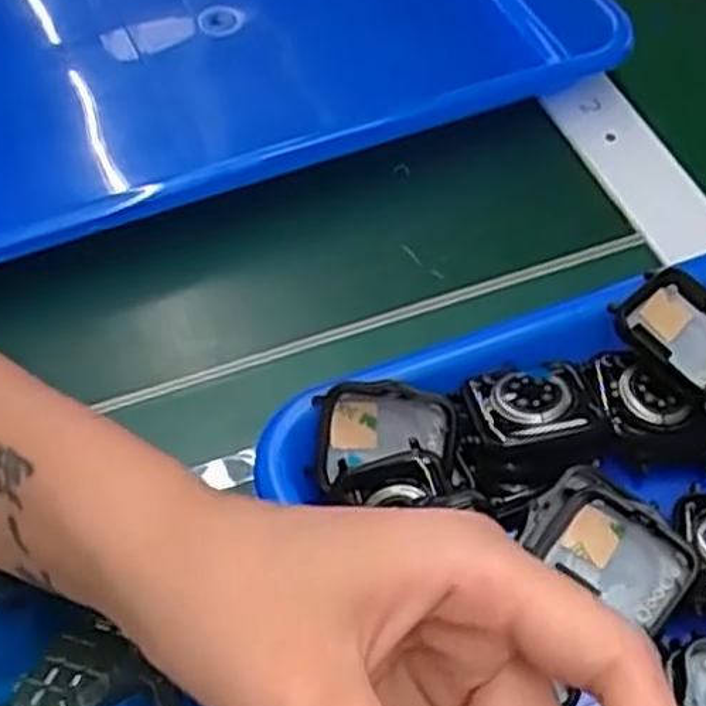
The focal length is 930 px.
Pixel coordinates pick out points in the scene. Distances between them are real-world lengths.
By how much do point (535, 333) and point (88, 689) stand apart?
0.594 ft

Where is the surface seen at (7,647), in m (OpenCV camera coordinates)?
(-0.107, 0.092, 0.289)

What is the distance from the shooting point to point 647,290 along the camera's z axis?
313mm

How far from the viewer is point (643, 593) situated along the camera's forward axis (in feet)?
0.86

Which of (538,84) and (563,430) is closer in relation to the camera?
(563,430)

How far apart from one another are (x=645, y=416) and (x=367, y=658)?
0.490 ft

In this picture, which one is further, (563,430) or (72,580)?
(563,430)

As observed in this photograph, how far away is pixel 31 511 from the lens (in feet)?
0.76

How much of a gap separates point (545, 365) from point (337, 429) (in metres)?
0.07

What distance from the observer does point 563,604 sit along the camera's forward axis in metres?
0.18

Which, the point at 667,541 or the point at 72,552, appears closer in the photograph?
the point at 72,552

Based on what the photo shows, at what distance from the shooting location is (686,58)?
1.60m

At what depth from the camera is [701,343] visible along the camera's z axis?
0.31 meters

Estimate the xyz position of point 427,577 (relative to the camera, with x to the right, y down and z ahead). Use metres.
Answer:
(0.015, 0.046, 0.186)

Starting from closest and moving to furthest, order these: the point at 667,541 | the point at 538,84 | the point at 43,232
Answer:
the point at 667,541 < the point at 43,232 < the point at 538,84

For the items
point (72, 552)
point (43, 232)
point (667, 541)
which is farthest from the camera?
point (43, 232)

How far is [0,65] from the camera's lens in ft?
2.00

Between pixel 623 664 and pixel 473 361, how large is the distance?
148 mm

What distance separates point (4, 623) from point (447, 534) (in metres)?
0.17

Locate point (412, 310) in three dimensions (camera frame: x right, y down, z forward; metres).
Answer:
(0.024, -0.016, 0.368)

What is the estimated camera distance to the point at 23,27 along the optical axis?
593 mm

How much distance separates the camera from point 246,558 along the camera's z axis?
19.2 centimetres

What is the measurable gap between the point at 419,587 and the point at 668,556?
4.29 inches
